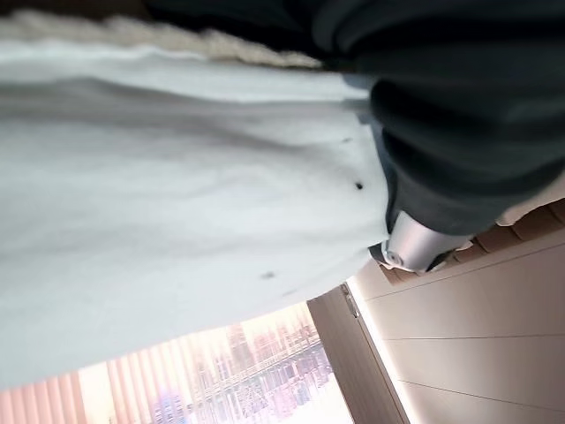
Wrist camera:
Operator: From this vantage point, how far off is the spot at (x=154, y=397)? Round it.
Robot: approximately 1.6 metres
Operator: From this vantage point, how far off is the spot at (x=153, y=341)? Round it.
Robot: approximately 0.2 metres
Operator: From this vantage point, how far off is the spot at (x=151, y=340)? Round it.
Robot: approximately 0.2 metres
Operator: From this vantage point, how far off is the spot at (x=139, y=386)? Round it.
Robot: approximately 1.6 metres
Operator: From this vantage point, how far off is the spot at (x=135, y=389)? Round it.
Robot: approximately 1.5 metres
Operator: From this vantage point, how far off is the spot at (x=150, y=410)? Round it.
Robot: approximately 1.5 metres
Operator: Kindly provide the distance between the spot at (x=153, y=341) and the spot at (x=135, y=389). Round it.
Robot: approximately 1.7 metres
Operator: need distance the spot at (x=151, y=340) to the spot at (x=139, y=386)
Round it.
Robot: approximately 1.7 metres
